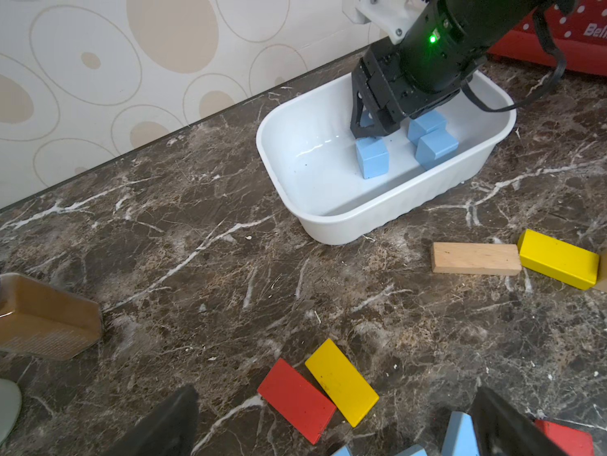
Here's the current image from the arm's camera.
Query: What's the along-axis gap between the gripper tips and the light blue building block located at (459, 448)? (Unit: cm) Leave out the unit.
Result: 4.2
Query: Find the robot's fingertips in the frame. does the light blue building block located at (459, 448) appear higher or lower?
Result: lower
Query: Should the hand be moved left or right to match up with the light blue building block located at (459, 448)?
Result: right
